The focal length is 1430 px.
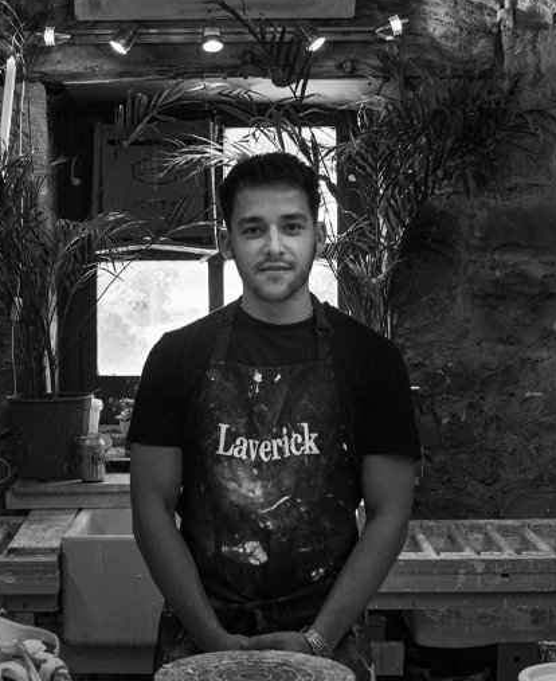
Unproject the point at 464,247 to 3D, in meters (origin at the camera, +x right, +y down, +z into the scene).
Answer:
(0.61, -0.30, 4.69)

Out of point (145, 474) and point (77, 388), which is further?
point (77, 388)

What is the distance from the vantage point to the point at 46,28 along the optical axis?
4.48m

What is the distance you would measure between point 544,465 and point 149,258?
151cm

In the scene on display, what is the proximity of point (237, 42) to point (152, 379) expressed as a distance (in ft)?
6.34

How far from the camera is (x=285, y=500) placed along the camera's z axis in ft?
9.68

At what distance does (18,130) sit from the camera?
463 centimetres

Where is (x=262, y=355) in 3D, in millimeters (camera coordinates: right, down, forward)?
(-33, 31, 3063)

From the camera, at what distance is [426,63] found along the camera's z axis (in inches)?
184

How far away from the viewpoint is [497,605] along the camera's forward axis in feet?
12.7

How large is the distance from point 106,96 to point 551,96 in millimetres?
1509

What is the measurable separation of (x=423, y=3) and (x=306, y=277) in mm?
1966

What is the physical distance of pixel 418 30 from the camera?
4.69 metres

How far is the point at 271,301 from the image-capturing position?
300 cm

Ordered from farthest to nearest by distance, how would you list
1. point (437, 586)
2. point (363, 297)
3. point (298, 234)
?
point (363, 297), point (437, 586), point (298, 234)

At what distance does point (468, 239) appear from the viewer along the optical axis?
469 centimetres

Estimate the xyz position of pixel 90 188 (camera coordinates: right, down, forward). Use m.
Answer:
(-0.66, -0.54, 5.03)

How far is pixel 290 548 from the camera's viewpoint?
294 centimetres

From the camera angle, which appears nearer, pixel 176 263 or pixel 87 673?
pixel 87 673

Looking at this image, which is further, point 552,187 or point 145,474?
point 552,187

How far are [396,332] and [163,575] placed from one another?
6.37 feet

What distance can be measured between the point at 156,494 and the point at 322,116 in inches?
95.0

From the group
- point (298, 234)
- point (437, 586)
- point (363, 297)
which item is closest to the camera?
point (298, 234)
